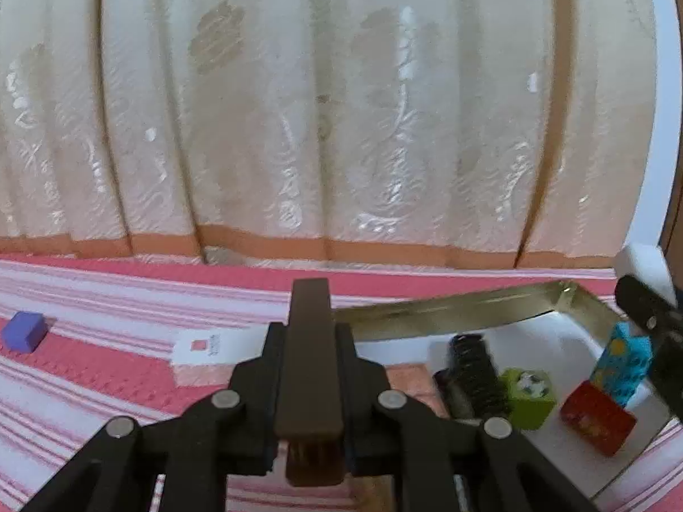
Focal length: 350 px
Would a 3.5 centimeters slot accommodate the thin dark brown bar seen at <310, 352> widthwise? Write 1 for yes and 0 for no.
1
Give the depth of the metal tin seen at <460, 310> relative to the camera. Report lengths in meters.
The camera is 0.28 meters from the metal tin seen at <460, 310>.
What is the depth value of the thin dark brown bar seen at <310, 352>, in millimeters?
Approximately 98 millimeters.
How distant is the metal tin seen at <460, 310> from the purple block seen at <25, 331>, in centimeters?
Looks like 39 centimeters.
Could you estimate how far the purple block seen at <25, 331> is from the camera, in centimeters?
Maybe 23 centimeters.
